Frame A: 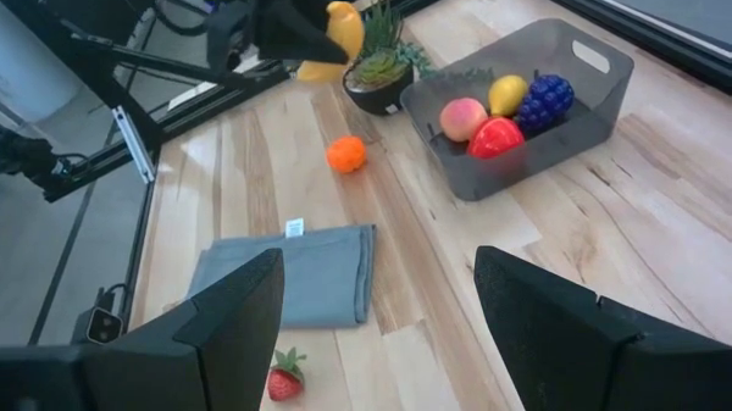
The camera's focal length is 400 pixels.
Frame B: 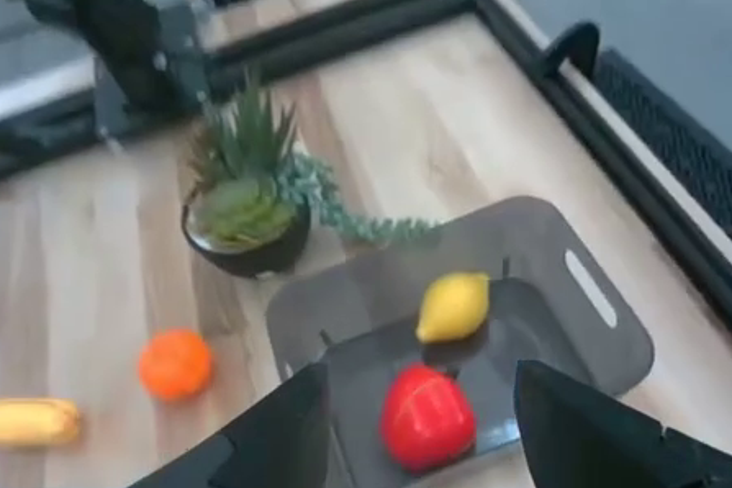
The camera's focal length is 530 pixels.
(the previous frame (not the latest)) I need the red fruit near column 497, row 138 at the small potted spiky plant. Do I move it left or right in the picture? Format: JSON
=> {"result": "left"}
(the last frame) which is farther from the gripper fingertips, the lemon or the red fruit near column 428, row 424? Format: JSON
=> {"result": "lemon"}
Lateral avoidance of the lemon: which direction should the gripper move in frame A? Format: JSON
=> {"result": "left"}
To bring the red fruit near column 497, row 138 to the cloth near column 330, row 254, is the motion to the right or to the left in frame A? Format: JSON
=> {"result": "left"}
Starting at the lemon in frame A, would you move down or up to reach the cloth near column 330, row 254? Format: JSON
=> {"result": "down"}
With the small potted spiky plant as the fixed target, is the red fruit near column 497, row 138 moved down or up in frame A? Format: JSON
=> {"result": "up"}
